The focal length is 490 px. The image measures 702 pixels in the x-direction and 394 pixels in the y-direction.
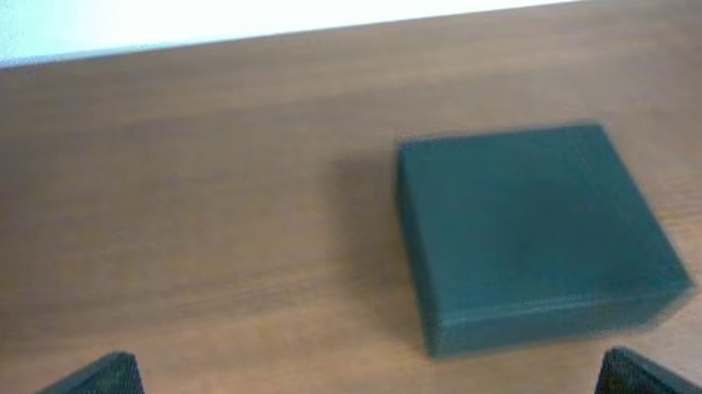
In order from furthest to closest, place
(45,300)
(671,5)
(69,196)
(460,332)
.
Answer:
(671,5) → (69,196) → (45,300) → (460,332)

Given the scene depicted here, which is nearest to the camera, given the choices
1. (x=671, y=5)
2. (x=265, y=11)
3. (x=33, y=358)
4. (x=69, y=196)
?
(x=33, y=358)

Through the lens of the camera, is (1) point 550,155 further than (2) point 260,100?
No

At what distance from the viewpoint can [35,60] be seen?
0.664 meters

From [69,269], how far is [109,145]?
6.30 inches

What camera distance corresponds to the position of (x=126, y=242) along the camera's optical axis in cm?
48.9

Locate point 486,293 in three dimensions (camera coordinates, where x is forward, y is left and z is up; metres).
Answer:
(0.355, -0.101, -0.071)

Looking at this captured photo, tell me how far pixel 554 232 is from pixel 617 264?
0.052 m

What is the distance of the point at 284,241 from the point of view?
1.594 feet

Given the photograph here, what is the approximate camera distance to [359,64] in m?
0.648

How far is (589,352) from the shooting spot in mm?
410

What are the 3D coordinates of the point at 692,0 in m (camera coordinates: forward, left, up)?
(0.731, -0.534, 0.307)

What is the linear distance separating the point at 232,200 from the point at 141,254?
0.335 ft

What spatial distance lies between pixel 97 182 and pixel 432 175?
1.191 ft

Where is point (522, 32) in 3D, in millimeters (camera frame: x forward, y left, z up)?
(686, -246, 237)

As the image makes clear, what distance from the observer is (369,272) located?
0.463 m

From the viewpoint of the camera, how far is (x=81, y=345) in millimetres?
427

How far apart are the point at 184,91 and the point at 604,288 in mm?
520

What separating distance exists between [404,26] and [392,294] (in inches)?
16.55

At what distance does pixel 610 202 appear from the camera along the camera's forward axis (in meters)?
0.401

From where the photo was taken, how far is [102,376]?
84 mm

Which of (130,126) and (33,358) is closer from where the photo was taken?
(33,358)
